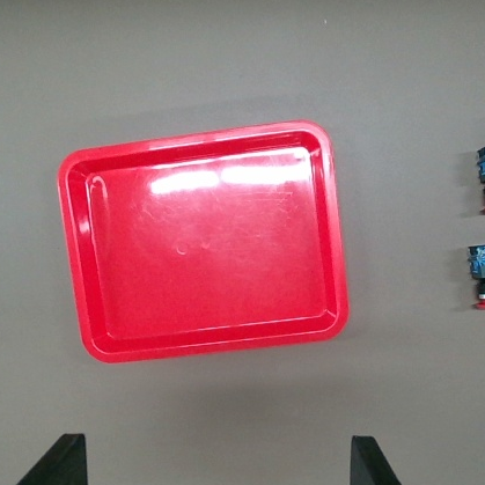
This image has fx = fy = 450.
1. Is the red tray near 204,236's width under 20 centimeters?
No
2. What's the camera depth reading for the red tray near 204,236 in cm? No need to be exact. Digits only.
57
